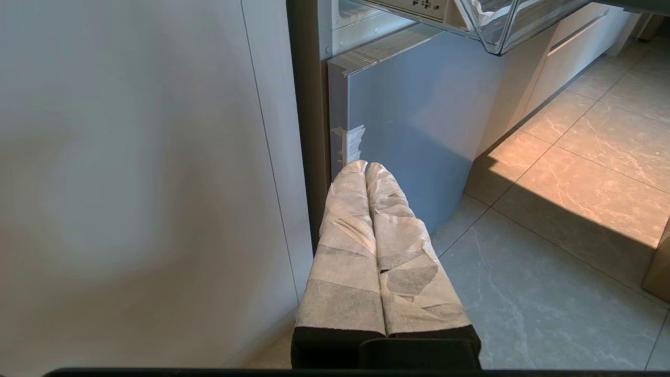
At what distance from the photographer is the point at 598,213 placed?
1.352 metres

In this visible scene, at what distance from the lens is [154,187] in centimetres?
47.5

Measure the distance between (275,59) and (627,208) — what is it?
156.5 centimetres

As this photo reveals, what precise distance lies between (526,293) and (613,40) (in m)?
2.232

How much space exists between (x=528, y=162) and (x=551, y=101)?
59.4 cm

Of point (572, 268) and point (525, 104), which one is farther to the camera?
point (525, 104)

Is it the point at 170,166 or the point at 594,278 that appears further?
the point at 594,278

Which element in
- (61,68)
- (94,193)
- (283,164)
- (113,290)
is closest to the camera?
(61,68)

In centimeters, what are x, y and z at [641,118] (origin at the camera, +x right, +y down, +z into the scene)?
(163.2, -37.2, 179.4)

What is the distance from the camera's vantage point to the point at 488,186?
4.795 ft

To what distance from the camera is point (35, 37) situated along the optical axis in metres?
0.313

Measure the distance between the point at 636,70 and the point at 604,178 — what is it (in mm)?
1197

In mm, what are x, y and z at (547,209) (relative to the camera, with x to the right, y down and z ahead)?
(866, 80, 1367)

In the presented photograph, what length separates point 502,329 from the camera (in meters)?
1.037

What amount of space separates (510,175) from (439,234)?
0.496 metres

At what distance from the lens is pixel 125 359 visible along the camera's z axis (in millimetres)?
607

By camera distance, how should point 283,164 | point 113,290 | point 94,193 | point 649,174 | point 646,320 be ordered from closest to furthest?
1. point 94,193
2. point 113,290
3. point 283,164
4. point 646,320
5. point 649,174

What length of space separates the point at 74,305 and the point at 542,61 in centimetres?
167.5

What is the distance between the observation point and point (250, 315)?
84.2 centimetres

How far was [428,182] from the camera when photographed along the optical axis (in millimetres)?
957

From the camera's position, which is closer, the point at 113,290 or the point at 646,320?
the point at 113,290

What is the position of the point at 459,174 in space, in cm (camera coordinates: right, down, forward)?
(42.0, -5.2, 113.2)

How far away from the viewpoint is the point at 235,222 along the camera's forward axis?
630 millimetres
